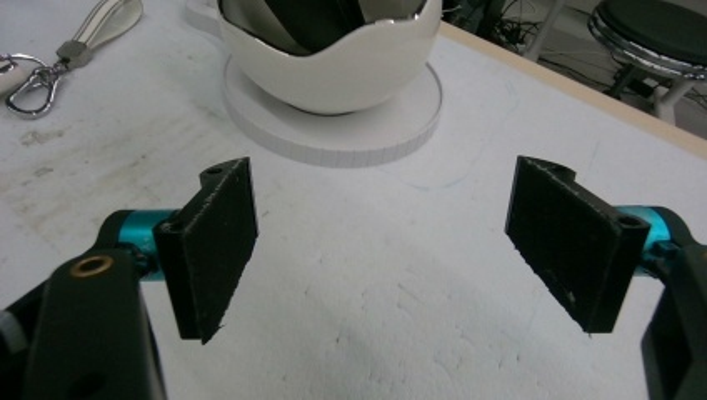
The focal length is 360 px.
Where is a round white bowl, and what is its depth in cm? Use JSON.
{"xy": [332, 82], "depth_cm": 19.4}
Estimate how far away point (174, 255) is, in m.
0.073
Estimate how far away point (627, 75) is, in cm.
90.9
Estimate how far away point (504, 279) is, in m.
0.197
